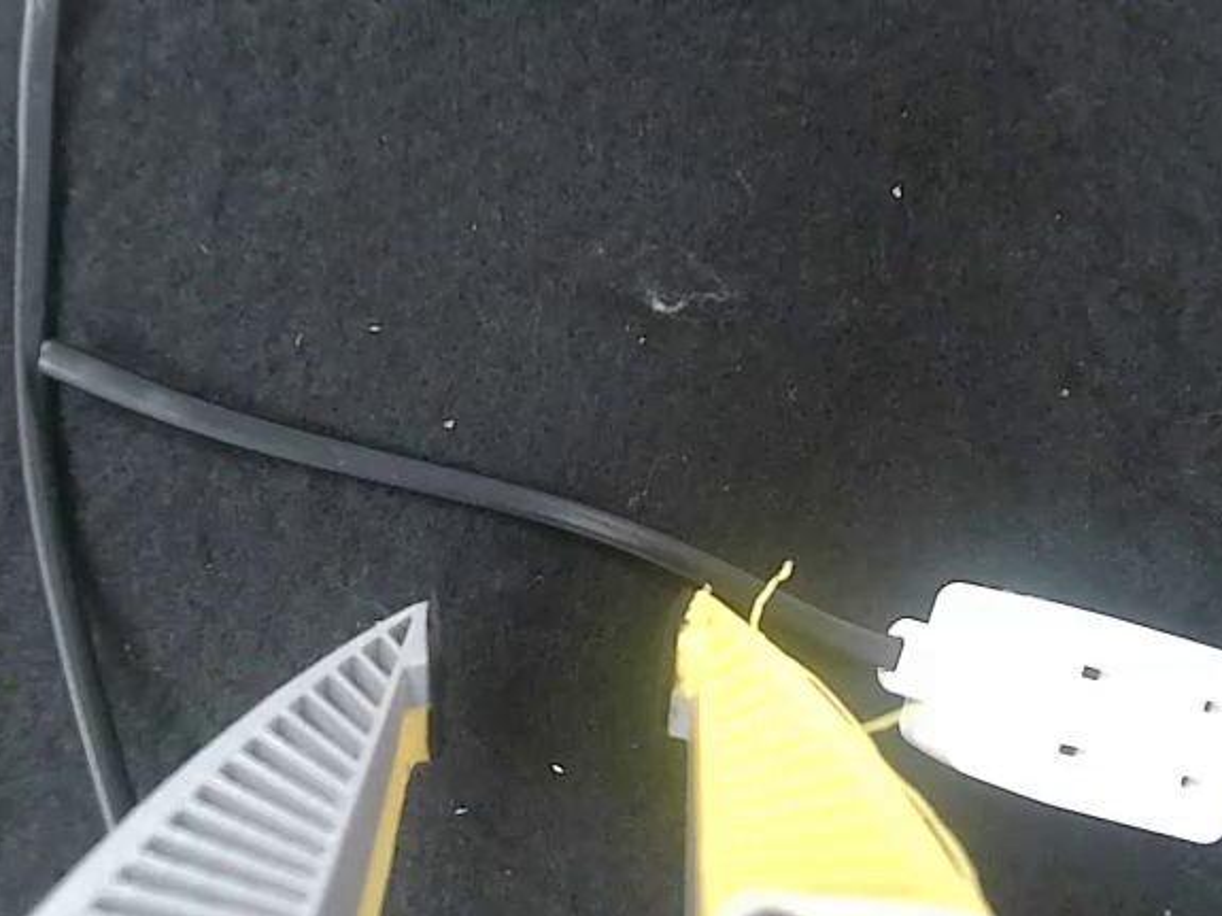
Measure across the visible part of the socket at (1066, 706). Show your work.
True span ≈ 2.9 cm
Edges: (1041, 801), (1092, 612)
Span in the image = √((1092 − 1041)² + (801 − 612)²) = 196 px
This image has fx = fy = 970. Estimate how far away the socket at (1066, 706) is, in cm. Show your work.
Depth = focal length × true span / span in the image = 970 × 2.9 / 196 = 14.4 cm
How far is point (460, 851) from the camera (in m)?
0.146
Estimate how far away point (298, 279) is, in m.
0.144
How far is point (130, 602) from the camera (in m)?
0.140
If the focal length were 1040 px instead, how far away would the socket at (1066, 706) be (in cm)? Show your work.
Depth = focal length × true span / span in the image = 1040 × 2.9 / 196 = 15.4 cm
